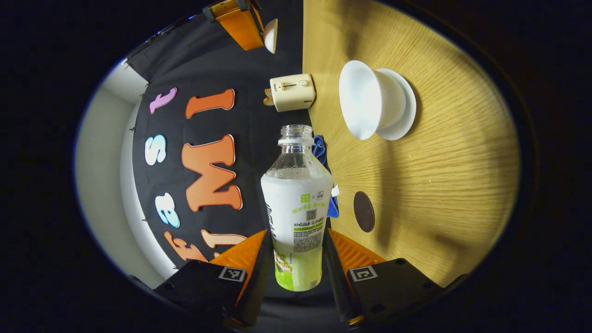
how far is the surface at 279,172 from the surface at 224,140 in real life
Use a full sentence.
The distance separating the surface at 224,140 and the surface at 279,172 is roughly 62.3cm.
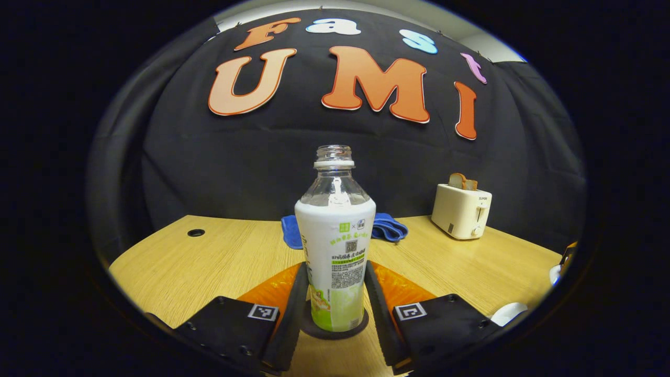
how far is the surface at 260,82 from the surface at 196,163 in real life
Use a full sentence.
The distance separating the surface at 196,163 and the surface at 260,82 is roughly 33.9cm.
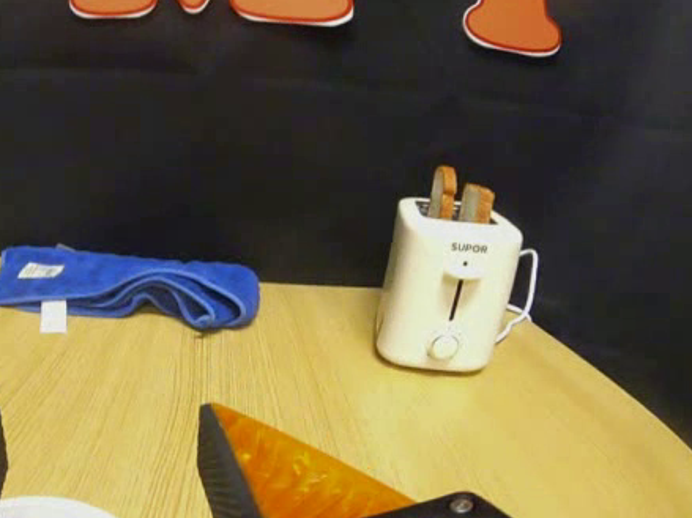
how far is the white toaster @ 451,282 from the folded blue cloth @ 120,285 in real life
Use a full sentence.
The distance separating the folded blue cloth @ 120,285 and the white toaster @ 451,282 is roughly 33.5cm.
